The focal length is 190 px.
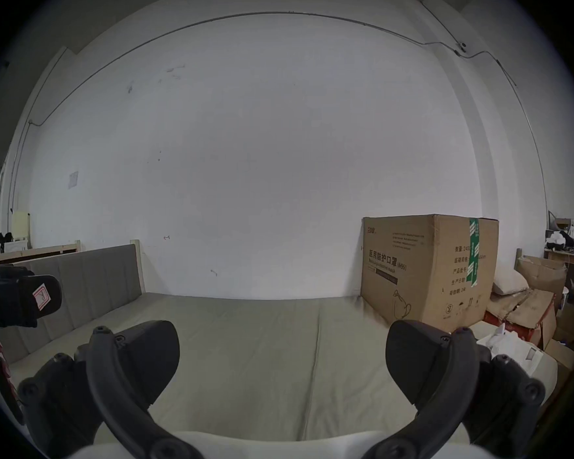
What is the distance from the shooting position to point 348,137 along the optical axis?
1062mm

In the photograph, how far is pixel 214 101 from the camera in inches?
40.62

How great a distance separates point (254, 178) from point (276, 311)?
0.76 meters

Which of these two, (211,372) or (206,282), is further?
(206,282)

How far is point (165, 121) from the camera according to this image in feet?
3.35

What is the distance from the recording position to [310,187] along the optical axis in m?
1.07

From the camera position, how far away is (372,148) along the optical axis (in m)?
1.07

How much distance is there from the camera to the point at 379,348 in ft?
1.76

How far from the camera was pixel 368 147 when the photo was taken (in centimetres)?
106.6

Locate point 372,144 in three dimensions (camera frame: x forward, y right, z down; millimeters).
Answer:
(1066, 565, -560)

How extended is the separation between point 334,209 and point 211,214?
74.1 centimetres

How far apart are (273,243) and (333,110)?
95.6cm

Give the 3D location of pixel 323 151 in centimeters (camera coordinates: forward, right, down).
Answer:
(106.4, 22.7, -47.9)

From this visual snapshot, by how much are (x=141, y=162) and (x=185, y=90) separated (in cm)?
64.8

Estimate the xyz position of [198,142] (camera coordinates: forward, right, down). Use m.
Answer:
(1.041, -0.569, -0.574)

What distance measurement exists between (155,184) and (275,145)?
0.84m

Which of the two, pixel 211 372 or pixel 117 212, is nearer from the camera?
pixel 211 372

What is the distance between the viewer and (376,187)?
107.9 cm

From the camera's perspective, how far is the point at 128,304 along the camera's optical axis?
0.80 m

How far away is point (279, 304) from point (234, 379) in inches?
23.23

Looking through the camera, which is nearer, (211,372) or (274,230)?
(211,372)
